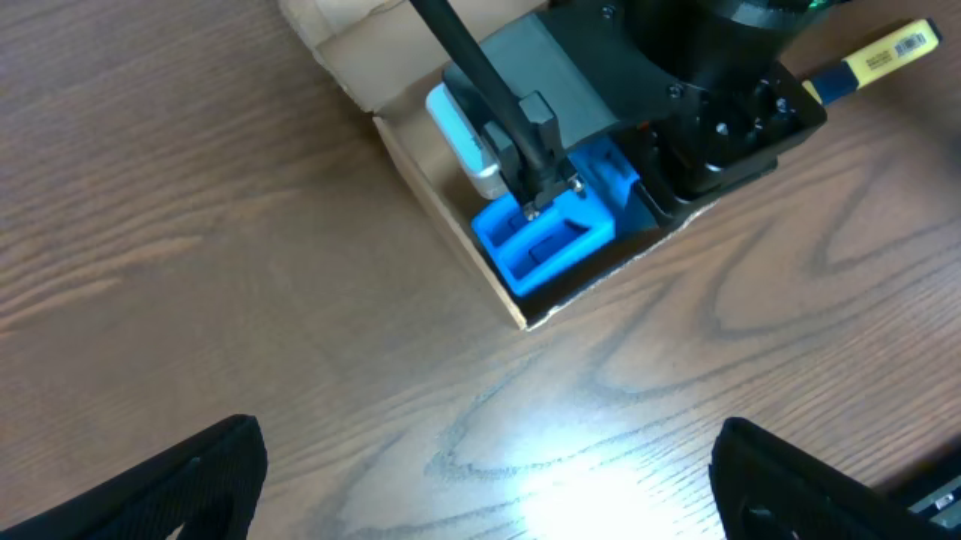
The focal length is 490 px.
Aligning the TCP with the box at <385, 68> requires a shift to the left.
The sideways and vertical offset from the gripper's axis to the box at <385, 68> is 2.1 in left and 2.2 in up.
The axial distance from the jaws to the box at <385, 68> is 8.2 in.
